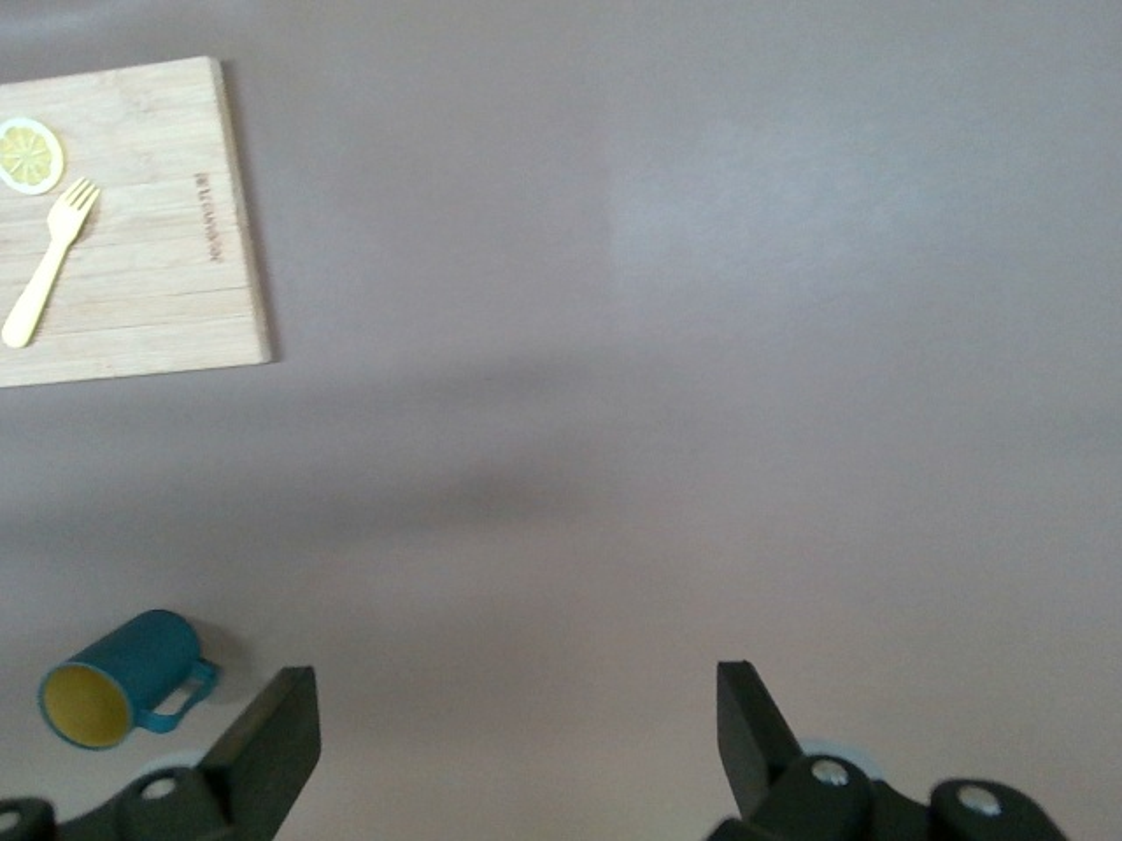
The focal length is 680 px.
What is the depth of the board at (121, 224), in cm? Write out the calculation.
Physical size ≈ 23.6 cm
Opposite edges: (108, 71), (135, 373)
Size in the image = sqrt((135 - 108)^2 + (373 - 71)^2) = 303 px
Depth = focal length * physical size / size in the image = 680 * 23.6 / 303 = 53.0 cm
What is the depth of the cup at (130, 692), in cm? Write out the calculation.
Physical size ≈ 9.2 cm
Opposite edges: (98, 640), (154, 731)
Size in the image = sqrt((154 - 98)^2 + (731 - 640)^2) = 107 px
Depth = focal length * physical size / size in the image = 680 * 9.2 / 107 = 58.5 cm
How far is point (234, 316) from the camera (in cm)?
55.1
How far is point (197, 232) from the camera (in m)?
0.539
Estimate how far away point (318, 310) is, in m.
0.559
